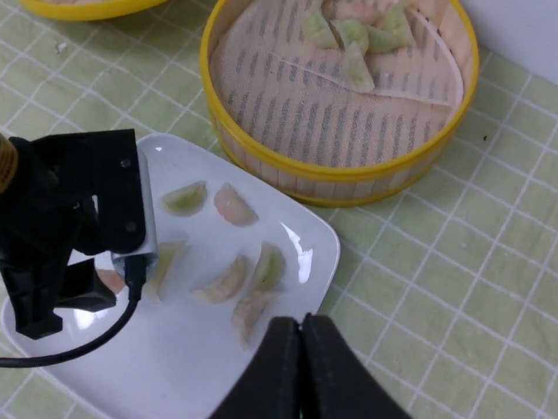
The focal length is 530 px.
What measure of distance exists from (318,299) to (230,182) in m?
0.143

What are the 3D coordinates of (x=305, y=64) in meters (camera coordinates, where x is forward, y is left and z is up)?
(0.543, -0.027, 0.148)

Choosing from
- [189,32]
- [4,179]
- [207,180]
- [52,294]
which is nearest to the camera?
[4,179]

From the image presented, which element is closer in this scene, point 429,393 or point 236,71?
point 429,393

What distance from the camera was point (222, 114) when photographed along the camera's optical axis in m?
0.470

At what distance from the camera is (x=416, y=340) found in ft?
1.526

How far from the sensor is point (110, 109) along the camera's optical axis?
1.810 feet

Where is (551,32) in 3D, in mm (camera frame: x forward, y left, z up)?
(523, -268, 174)

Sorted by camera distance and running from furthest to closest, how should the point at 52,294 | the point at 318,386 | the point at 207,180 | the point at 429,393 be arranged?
the point at 207,180, the point at 429,393, the point at 52,294, the point at 318,386

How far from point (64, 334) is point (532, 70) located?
539 mm

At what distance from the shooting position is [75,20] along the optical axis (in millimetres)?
516

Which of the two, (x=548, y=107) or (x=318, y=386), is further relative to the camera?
(x=548, y=107)

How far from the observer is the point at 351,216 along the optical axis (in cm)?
50.9

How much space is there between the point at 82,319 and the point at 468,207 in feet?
1.226

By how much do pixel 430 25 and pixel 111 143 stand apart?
1.248ft

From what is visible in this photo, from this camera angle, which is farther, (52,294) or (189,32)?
(189,32)

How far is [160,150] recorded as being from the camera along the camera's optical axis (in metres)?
0.514

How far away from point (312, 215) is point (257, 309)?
9.9 cm

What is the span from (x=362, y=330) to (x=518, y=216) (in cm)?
19.1

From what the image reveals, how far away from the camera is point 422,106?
1.706 ft

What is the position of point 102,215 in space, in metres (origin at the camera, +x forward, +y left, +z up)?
(0.317, 0.105, -0.003)

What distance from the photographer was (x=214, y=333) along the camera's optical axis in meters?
0.459

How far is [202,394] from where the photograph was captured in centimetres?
44.1
